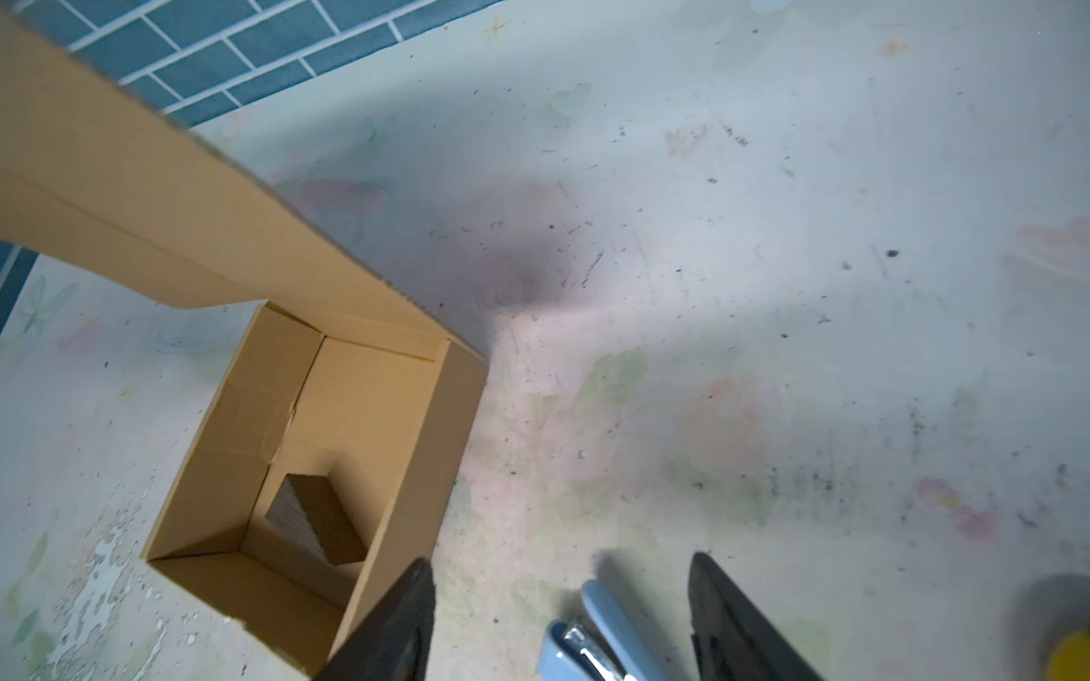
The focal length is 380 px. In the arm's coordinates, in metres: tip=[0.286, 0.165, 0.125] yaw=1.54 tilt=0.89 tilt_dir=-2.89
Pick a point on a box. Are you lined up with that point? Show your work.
Box: pixel (349, 389)
Going straight down, the gripper lands at: (623, 547)
Gap right in the picture ≈ -0.191 m
Gap up in the picture ≈ 0.095 m
Picture right, in the arm's axes = (cos(yaw), sin(yaw)) = (cos(1.54), sin(1.54)) = (0.031, 1.000)
Picture up, in the arm's axes = (-sin(yaw), cos(yaw)) = (-1.000, 0.031)
Move = gap right * picture right + gap up * picture up = -0.191 * (0.031, 1.000) + 0.095 * (-1.000, 0.031) = (-0.101, -0.188) m
New position = tip + move = (0.286, 0.165) + (-0.101, -0.188) = (0.185, -0.023) m
Distance to move = sqrt((-0.101)^2 + (-0.188)^2) = 0.213 m
Lined up (within 0.02 m)? 0.213 >= 0.02, so no
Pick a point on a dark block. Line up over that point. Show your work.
Dark block: pixel (308, 514)
Going straight down, the gripper lands at: (623, 547)
Gap right in the picture ≈ -0.178 m
Gap up in the picture ≈ 0.015 m
Picture right, in the arm's axes = (cos(yaw), sin(yaw)) = (cos(1.54), sin(1.54)) = (0.031, 1.000)
Picture up, in the arm's axes = (-sin(yaw), cos(yaw)) = (-1.000, 0.031)
Move = gap right * picture right + gap up * picture up = -0.178 * (0.031, 1.000) + 0.015 * (-1.000, 0.031) = (-0.021, -0.178) m
New position = tip + move = (0.286, 0.165) + (-0.021, -0.178) = (0.265, -0.013) m
Distance to move = sqrt((-0.021)^2 + (-0.178)^2) = 0.179 m
Lined up already (within 0.02 m)? 0.179 >= 0.02, so no
